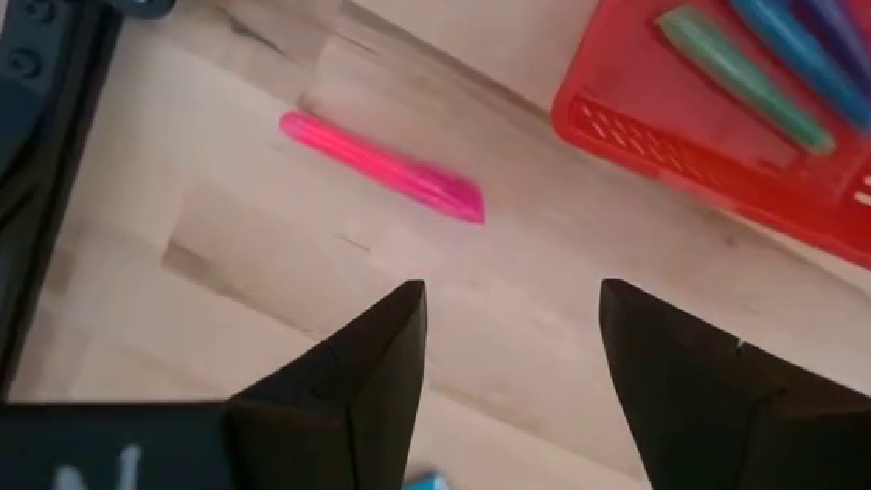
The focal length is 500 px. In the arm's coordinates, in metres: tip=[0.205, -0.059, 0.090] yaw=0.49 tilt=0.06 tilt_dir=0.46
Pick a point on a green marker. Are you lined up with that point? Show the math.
Green marker: at (693, 33)
Going straight down, the gripper lands at: (481, 176)
Offset right in the picture ≈ 0.078 m
Offset up in the picture ≈ 0.056 m
Picture right, in the arm's axes = (cos(yaw), sin(yaw)) = (cos(0.49), sin(0.49)) = (0.882, 0.471)
Picture up, in the arm's axes = (-sin(yaw), cos(yaw)) = (-0.471, 0.882)
Move = offset right × picture right + offset up × picture up = 0.078 × (0.882, 0.471) + 0.056 × (-0.471, 0.882) = (0.042, 0.086) m
Goal = tip + move = (0.205, -0.059) + (0.042, 0.086) = (0.247, 0.027) m
Distance to move = √(0.042² + 0.086²) = 0.096 m
Lined up (within 0.02 m)? 0.096 ≥ 0.02, so no
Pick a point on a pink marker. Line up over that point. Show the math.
Pink marker: at (413, 177)
Going straight down, the gripper lands at: (481, 176)
Offset right in the picture ≈ -0.029 m
Offset up in the picture ≈ 0.002 m
Picture right, in the arm's axes = (cos(yaw), sin(yaw)) = (cos(0.49), sin(0.49)) = (0.882, 0.471)
Picture up, in the arm's axes = (-sin(yaw), cos(yaw)) = (-0.471, 0.882)
Move = offset right × picture right + offset up × picture up = -0.029 × (0.882, 0.471) + 0.002 × (-0.471, 0.882) = (-0.027, -0.012) m
Goal = tip + move = (0.205, -0.059) + (-0.027, -0.012) = (0.178, -0.071) m
Distance to move = √((-0.027)² + (-0.012)²) = 0.030 m
Lined up to begin with (within 0.02 m)? 0.030 ≥ 0.02, so no
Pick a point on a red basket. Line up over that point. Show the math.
Red basket: at (868, 200)
Going straight down, the gripper lands at: (481, 176)
Offset right in the picture ≈ 0.152 m
Offset up in the picture ≈ -0.008 m
Picture right, in the arm's axes = (cos(yaw), sin(yaw)) = (cos(0.49), sin(0.49)) = (0.882, 0.471)
Picture up, in the arm's axes = (-sin(yaw), cos(yaw)) = (-0.471, 0.882)
Move = offset right × picture right + offset up × picture up = 0.152 × (0.882, 0.471) + (-0.008) × (-0.471, 0.882) = (0.138, 0.065) m
Goal = tip + move = (0.205, -0.059) + (0.138, 0.065) = (0.343, 0.006) m
Distance to move = √(0.138² + 0.065²) = 0.153 m
Lined up to begin with (within 0.02 m)? 0.153 ≥ 0.02, so no
